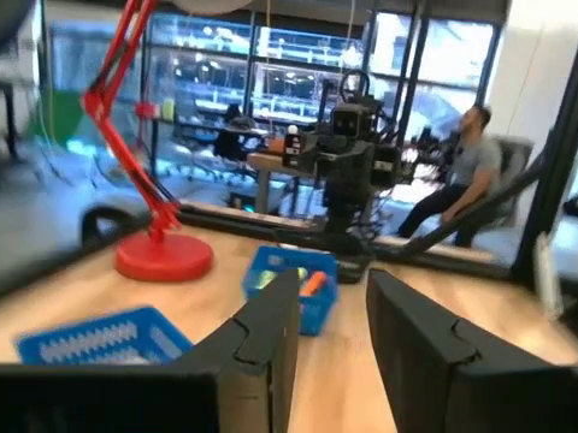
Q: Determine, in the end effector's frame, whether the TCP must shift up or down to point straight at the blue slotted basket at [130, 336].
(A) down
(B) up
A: (A)
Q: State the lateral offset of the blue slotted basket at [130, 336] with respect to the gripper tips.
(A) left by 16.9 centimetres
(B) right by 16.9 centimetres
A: (A)
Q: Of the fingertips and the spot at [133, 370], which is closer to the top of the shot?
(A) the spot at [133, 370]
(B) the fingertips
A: (B)
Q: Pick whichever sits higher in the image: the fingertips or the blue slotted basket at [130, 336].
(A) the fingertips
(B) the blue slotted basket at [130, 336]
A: (A)
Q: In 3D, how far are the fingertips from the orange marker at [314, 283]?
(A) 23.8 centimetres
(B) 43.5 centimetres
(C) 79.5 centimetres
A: (B)
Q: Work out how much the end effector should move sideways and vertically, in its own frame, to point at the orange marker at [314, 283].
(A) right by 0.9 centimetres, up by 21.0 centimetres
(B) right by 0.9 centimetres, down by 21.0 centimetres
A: (B)
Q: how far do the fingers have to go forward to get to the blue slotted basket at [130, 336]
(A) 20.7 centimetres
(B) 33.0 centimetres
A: (A)
